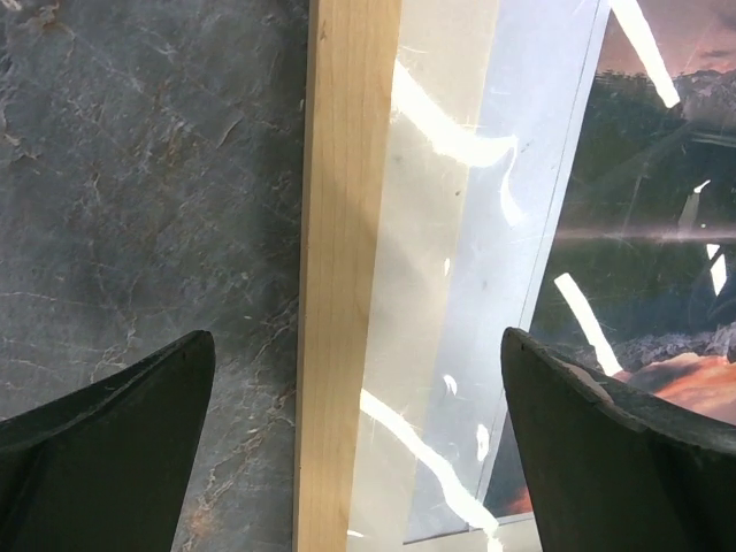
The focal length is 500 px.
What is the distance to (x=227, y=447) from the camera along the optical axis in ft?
0.631

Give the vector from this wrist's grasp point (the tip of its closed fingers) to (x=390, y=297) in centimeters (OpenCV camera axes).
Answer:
(1.2, -1.2, 2.8)

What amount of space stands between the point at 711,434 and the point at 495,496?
0.190m

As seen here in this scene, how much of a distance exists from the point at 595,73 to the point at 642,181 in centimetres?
4.7

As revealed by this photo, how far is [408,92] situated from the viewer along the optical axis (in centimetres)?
14.8

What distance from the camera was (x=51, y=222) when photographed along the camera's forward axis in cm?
14.0

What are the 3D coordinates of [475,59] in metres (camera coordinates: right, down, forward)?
(0.032, -0.065, 0.148)

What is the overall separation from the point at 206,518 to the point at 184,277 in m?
0.112

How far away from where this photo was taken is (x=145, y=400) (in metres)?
0.100

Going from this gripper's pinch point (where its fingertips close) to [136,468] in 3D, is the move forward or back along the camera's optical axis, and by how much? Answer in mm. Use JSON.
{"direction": "back", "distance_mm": 53}

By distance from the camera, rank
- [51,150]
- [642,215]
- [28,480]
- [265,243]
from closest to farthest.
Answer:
[28,480] < [51,150] < [265,243] < [642,215]

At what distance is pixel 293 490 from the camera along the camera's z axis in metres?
0.204

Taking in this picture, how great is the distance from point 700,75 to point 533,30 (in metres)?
0.068

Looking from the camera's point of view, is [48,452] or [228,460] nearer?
[48,452]

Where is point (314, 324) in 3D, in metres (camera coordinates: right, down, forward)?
(-0.018, 0.016, 0.163)

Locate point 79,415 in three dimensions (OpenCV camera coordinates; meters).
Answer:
(-0.049, 0.024, 0.083)

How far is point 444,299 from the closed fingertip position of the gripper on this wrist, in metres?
0.048

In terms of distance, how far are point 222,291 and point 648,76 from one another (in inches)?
6.21

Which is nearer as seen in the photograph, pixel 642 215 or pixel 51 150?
pixel 51 150

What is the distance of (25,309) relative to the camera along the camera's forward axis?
0.149 metres

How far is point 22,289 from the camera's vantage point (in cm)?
14.6

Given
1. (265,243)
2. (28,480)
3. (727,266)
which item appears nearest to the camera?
(28,480)

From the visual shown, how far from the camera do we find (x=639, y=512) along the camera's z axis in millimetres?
75

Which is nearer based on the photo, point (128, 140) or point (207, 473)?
point (128, 140)

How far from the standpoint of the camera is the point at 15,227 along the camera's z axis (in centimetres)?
13.8

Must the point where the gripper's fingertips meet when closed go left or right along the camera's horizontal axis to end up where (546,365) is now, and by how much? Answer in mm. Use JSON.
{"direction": "right", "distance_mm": 44}

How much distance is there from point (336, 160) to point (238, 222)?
0.121 feet
